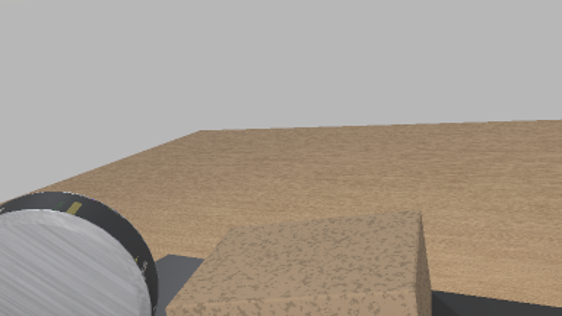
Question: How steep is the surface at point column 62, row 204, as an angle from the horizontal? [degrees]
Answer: 21 deg

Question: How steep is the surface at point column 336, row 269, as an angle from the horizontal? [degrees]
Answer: 0 deg

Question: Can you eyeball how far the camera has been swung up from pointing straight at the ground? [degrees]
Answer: 77 deg

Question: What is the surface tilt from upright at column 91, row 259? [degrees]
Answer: 0 deg

